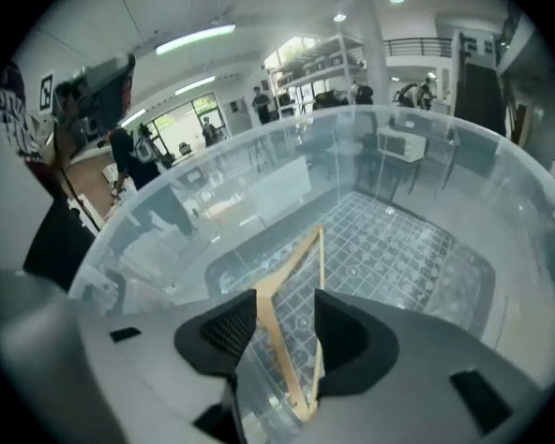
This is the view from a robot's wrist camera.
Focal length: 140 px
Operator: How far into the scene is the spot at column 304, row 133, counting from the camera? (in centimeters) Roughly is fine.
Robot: Roughly 29 cm.
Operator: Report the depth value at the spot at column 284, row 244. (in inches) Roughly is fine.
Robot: It's 16 in away.
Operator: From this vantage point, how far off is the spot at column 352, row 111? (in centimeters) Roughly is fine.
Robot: I'd estimate 32 cm.
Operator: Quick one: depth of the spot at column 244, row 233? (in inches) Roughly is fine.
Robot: Somewhere near 13 in.
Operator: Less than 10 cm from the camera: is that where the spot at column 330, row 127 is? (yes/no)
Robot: no
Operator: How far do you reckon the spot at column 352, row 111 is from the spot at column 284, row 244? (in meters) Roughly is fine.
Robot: I'd say 0.45 m.
